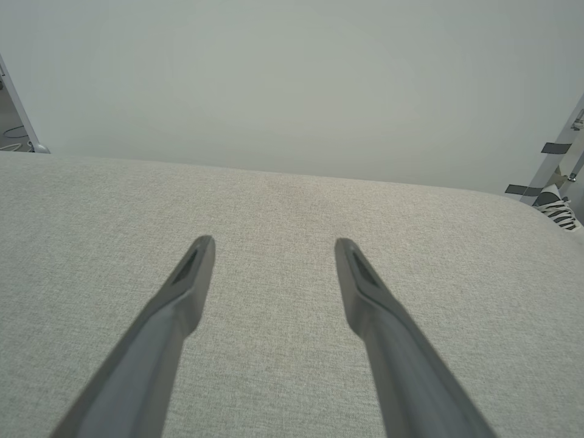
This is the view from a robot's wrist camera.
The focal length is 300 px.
* **distance camera to the spot at (95, 272):** 25.7 cm
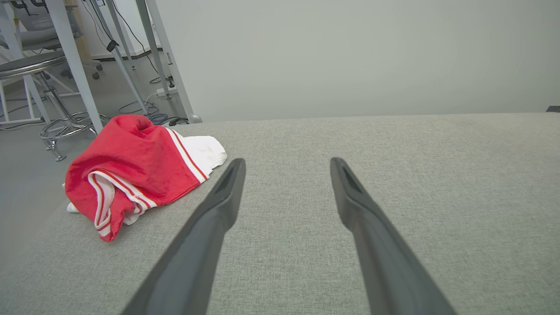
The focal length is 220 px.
* **distance camera to the spot at (115, 63):** 254.4 cm
